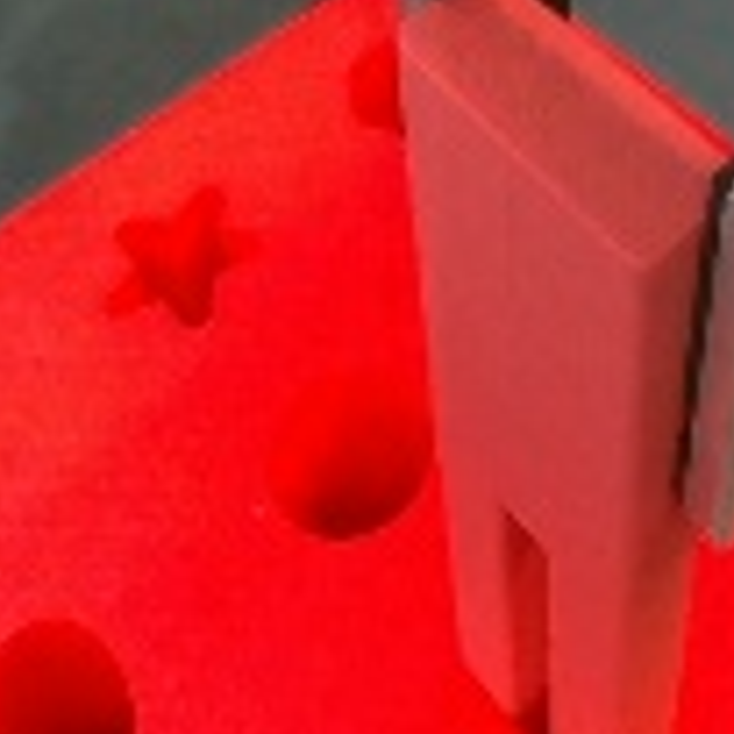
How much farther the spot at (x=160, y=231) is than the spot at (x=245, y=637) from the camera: 7.3 centimeters.
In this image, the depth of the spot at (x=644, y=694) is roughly 15.1 centimeters.
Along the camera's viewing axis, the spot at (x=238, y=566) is 22.6 centimeters out.
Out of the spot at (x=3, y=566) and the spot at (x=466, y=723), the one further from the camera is the spot at (x=3, y=566).
